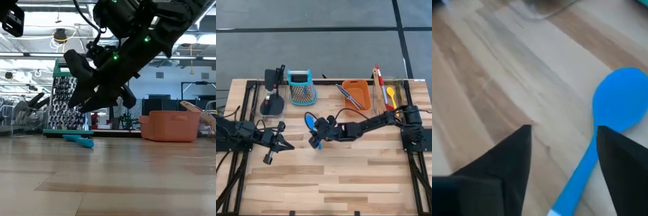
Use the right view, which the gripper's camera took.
- How much farther forward along the gripper's pointing direction is the blue spoon at pixel (622, 100) than the fingertips?
- 7.0 cm
- Horizontally speaking, is the blue spoon at pixel (622, 100) right of the tool tip?
- yes
